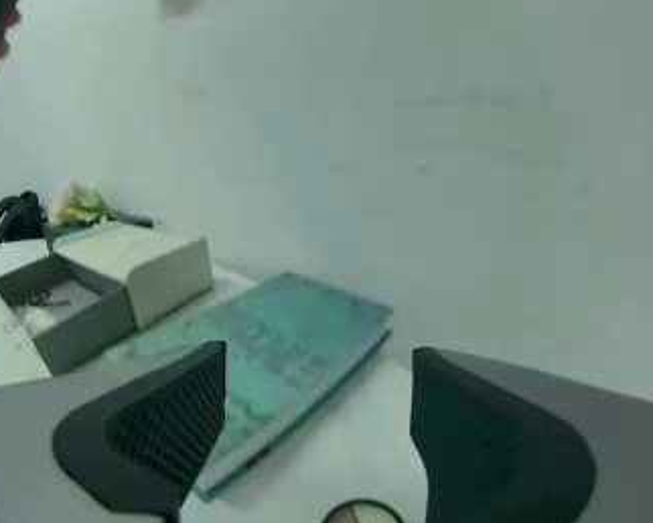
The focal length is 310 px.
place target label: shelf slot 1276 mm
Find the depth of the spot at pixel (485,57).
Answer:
The spot at pixel (485,57) sits about 27.3 cm away.
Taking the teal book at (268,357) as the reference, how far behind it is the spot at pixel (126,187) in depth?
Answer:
Something like 31.7 cm.
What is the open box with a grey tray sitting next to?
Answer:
It is next to a teal book on the white table.
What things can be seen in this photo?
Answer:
There is a book, an open box with small items in it, a pale flower-like object, a dark object at the left, part of a round object at the bottom, a white table, a wall and two gripper fingers.
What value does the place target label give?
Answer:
The place target label gives 1276 mm.
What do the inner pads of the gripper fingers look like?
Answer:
They are dark, and the left one clearly has a grid-like texture.
